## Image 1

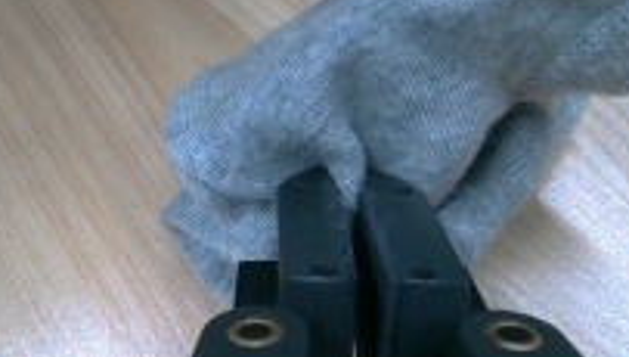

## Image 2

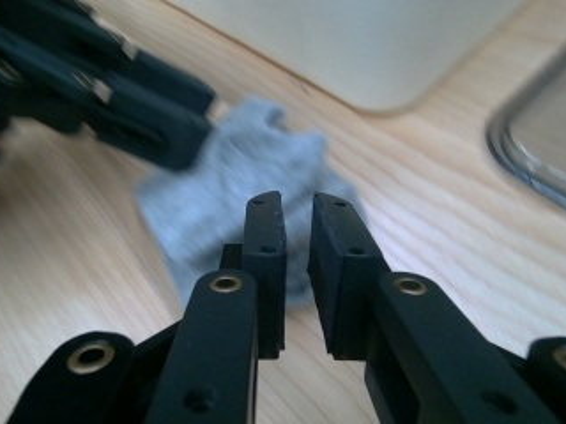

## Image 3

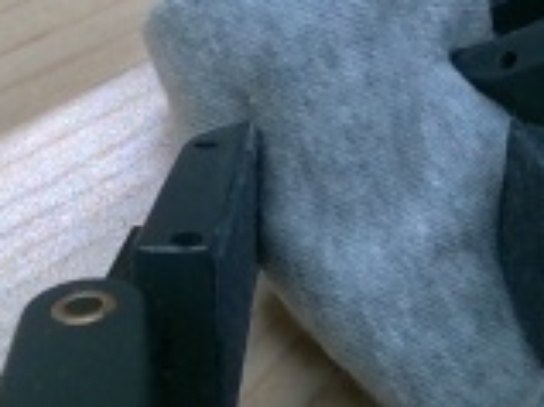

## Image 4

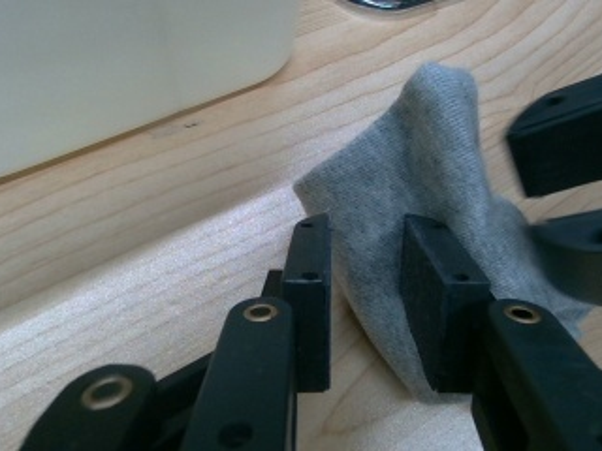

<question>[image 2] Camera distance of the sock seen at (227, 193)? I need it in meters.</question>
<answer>0.161m</answer>
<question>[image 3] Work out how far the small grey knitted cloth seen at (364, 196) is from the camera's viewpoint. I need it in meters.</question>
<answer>0.125m</answer>
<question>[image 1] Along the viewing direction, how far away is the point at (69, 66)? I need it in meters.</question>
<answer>0.154m</answer>
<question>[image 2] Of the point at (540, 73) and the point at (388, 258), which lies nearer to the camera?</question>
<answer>the point at (388, 258)</answer>
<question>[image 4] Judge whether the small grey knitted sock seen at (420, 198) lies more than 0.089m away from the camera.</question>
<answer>yep</answer>
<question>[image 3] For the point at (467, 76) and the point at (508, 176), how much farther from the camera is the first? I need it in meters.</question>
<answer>0.026m</answer>
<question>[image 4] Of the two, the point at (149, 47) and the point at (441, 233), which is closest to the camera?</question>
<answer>the point at (441, 233)</answer>
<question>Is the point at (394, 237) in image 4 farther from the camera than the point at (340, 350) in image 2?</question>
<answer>yep</answer>
